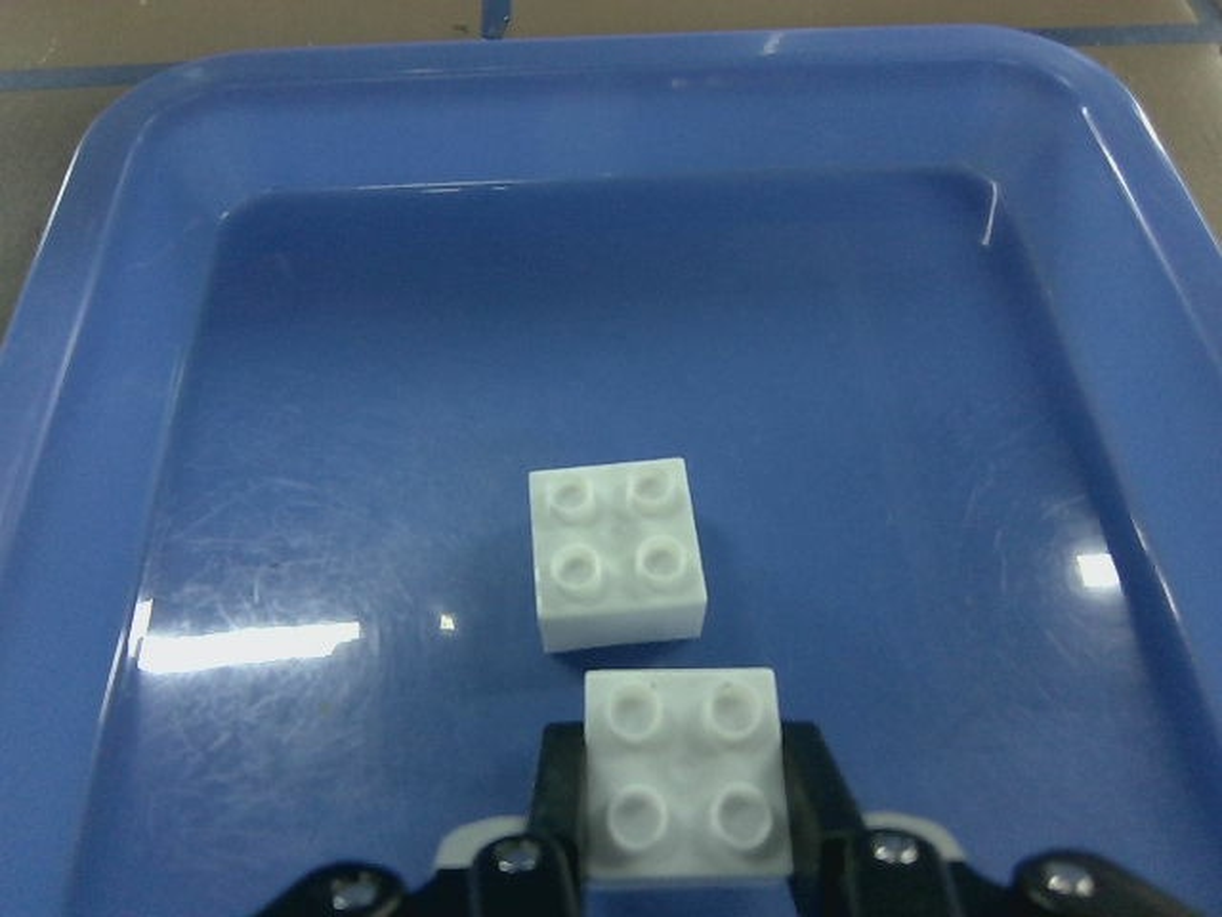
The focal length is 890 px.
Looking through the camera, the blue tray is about 9.2 in away.
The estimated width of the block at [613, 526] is 1.2 in.
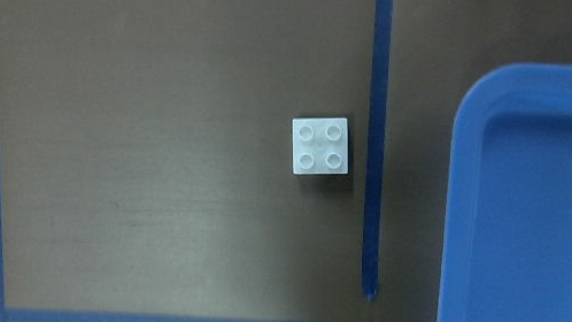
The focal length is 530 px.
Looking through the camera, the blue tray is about 13.3 in away.
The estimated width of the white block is 1.3 in.
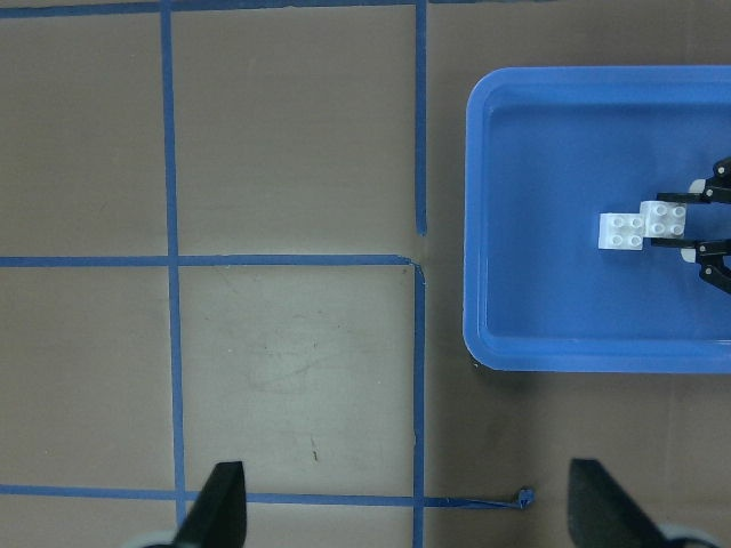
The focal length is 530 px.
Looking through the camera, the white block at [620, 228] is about 18.6 in away.
